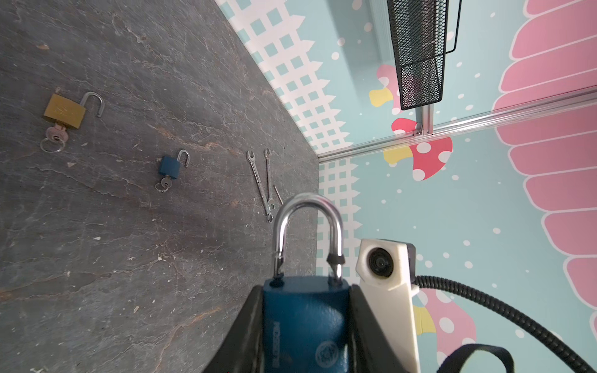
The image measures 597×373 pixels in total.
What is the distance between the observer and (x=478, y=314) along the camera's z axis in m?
0.526

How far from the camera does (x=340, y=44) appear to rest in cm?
56.4

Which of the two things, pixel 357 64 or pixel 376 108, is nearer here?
pixel 357 64

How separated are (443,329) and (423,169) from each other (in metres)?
0.458

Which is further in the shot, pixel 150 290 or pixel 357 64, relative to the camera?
pixel 357 64

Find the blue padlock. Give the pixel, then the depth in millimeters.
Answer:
[305, 319], 80 millimeters

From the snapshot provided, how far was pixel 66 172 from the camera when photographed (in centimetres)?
21.0

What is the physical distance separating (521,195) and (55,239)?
94.6cm

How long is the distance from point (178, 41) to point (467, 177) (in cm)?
84.2

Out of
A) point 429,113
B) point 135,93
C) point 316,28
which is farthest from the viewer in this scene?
point 429,113

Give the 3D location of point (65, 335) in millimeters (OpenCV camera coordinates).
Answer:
(-220, 135, 193)

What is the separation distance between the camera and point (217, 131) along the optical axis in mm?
403

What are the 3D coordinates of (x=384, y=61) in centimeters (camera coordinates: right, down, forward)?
(23.6, -31.7, 59.6)

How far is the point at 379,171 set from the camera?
825mm

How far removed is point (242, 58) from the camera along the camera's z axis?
51.0cm

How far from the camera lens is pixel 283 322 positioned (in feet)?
0.265

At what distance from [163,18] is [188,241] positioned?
333 mm

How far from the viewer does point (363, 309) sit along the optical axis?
7.6cm
